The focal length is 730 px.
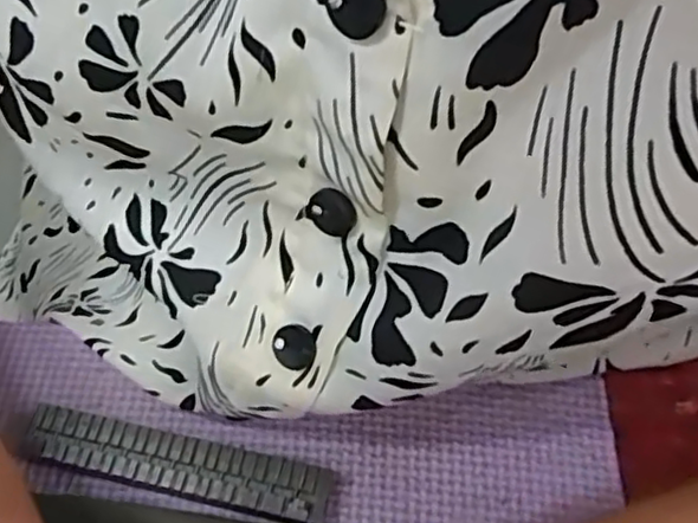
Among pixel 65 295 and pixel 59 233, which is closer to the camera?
pixel 65 295

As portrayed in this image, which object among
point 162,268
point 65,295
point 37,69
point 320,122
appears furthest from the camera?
point 65,295

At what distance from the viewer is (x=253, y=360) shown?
0.196 meters

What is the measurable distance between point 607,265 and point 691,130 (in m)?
0.028

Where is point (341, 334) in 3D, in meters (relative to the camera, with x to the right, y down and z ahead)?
(-0.002, 0.019, 0.187)

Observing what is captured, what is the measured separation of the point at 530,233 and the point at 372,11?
5.3cm

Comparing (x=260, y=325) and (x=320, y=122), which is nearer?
(x=320, y=122)

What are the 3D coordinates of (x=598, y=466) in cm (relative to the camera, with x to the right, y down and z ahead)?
(8.0, 6.7, 24.0)

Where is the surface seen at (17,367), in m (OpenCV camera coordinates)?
(-0.116, 0.037, 0.244)

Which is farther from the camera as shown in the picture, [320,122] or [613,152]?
[320,122]

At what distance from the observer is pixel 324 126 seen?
15.9cm

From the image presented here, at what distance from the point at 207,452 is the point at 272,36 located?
12.8 centimetres

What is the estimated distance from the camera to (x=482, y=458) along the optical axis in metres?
0.239

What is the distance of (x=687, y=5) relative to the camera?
12.9 cm

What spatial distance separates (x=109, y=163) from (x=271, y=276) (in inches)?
2.30

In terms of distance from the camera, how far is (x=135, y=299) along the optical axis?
0.888 feet

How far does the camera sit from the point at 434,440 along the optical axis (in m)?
0.241

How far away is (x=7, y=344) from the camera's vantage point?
0.815ft

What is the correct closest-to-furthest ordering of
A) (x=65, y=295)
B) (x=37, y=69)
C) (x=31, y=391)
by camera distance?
(x=37, y=69)
(x=31, y=391)
(x=65, y=295)

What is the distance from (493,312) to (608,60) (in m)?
0.052

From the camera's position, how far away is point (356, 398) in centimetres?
18.9

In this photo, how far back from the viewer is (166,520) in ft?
0.703
